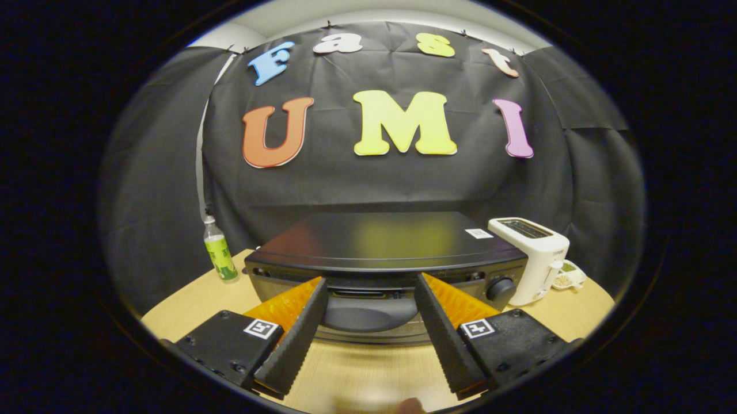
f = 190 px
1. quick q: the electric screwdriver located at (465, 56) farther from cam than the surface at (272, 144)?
I can't find the electric screwdriver in this picture.
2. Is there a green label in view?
Yes.
